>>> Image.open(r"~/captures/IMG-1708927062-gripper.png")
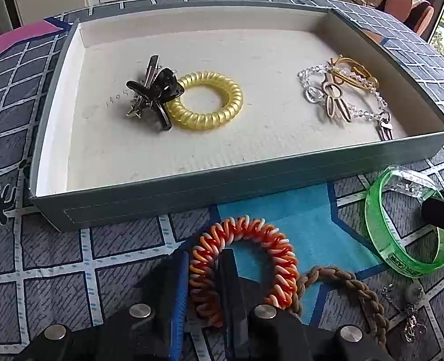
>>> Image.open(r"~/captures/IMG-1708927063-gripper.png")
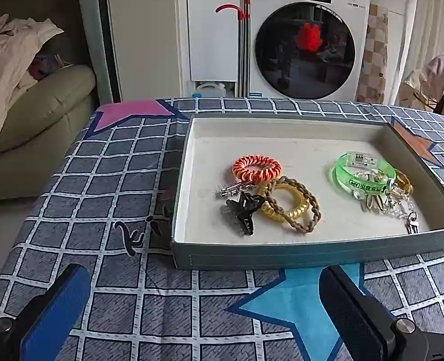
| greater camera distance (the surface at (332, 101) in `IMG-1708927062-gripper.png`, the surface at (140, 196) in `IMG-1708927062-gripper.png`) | the surface at (332, 101) in `IMG-1708927062-gripper.png` |
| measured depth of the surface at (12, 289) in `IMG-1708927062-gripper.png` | 10.6 centimetres |
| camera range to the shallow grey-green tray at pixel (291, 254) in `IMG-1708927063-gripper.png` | 19.8 centimetres |
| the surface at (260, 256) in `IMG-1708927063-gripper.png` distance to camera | 19.8 centimetres |
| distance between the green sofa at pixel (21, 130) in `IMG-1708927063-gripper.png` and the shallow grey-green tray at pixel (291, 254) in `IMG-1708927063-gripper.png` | 89.9 centimetres |
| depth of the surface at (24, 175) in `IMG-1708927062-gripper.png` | 14.5 centimetres |
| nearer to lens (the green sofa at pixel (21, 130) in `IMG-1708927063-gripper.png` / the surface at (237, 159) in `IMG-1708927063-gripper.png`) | the surface at (237, 159) in `IMG-1708927063-gripper.png` |
